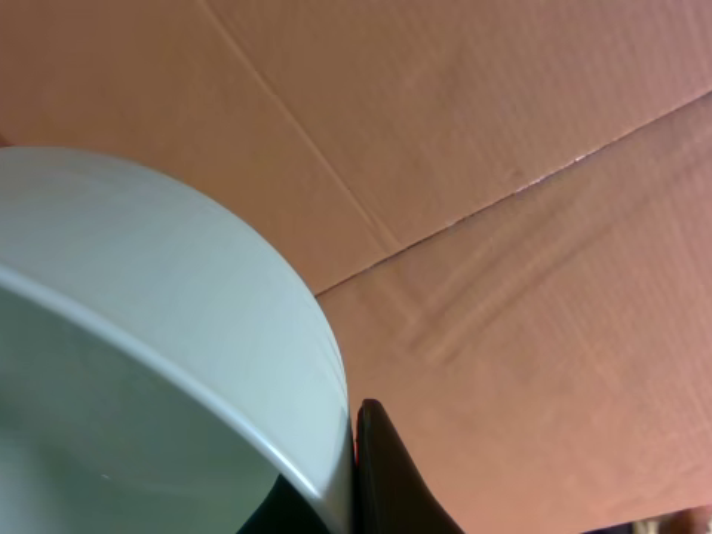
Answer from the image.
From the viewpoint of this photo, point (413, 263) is 33.2 centimeters away.
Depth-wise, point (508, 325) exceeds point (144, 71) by 8.0 centimeters.
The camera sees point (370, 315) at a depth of 36.1 centimeters.
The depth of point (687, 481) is 44.1 centimeters.
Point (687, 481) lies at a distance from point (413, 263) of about 34.6 centimeters.
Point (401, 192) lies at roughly 30.3 centimeters from the camera.
